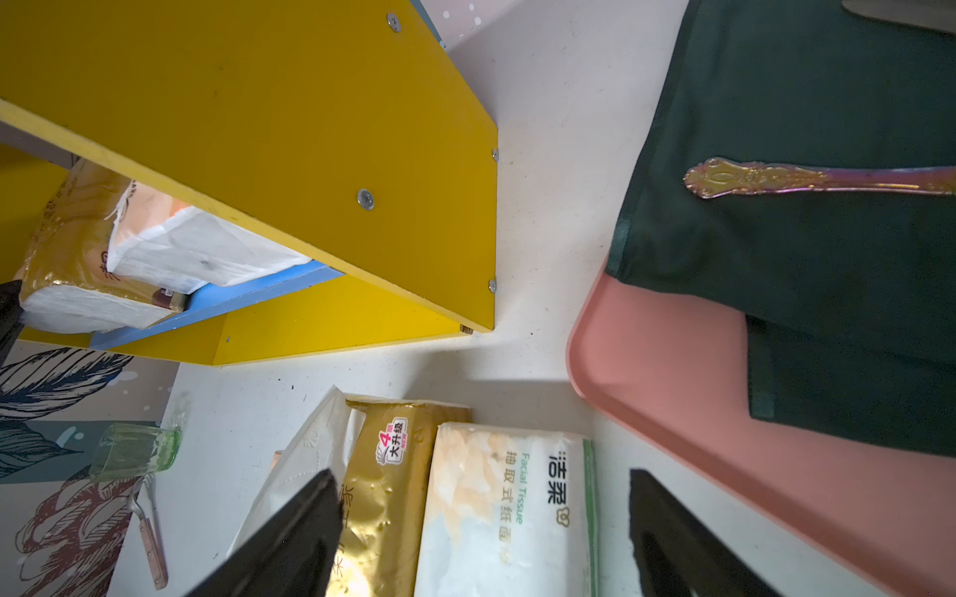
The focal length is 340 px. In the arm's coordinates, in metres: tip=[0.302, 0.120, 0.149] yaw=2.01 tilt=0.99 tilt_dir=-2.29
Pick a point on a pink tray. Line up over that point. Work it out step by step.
Pink tray: at (655, 349)
Going straight down, the gripper lands at: (578, 472)
Offset right in the image ≈ 0.042 m
Offset up in the image ≈ 0.062 m
Image right, in the arm's axes = (cos(yaw), sin(yaw)) = (cos(2.01), sin(2.01)) = (-0.425, 0.905)
Image up, in the arm's axes = (-sin(yaw), cos(yaw)) = (-0.905, -0.425)
Move = offset right × image right + offset up × image up = 0.042 × (-0.425, 0.905) + 0.062 × (-0.905, -0.425) = (-0.074, 0.012) m
Goal = tip + move = (0.302, 0.120) + (-0.074, 0.012) = (0.228, 0.132) m
Distance to move = √((-0.074)² + 0.012²) = 0.075 m
Already lined up (within 0.02 m)? 0.075 ≥ 0.02, so no
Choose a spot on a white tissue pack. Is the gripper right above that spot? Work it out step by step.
White tissue pack: at (509, 540)
Going straight down, the gripper lands at: (578, 472)
Offset right in the image ≈ -0.034 m
Offset up in the image ≈ -0.029 m
Image right, in the arm's axes = (cos(yaw), sin(yaw)) = (cos(2.01), sin(2.01)) = (-0.425, 0.905)
Image up, in the arm's axes = (-sin(yaw), cos(yaw)) = (-0.905, -0.425)
Move = offset right × image right + offset up × image up = -0.034 × (-0.425, 0.905) + (-0.029) × (-0.905, -0.425) = (0.041, -0.018) m
Goal = tip + move = (0.302, 0.120) + (0.041, -0.018) = (0.343, 0.102) m
Distance to move = √(0.041² + (-0.018)²) = 0.045 m
Lined up (within 0.02 m)? 0.045 ≥ 0.02, so no
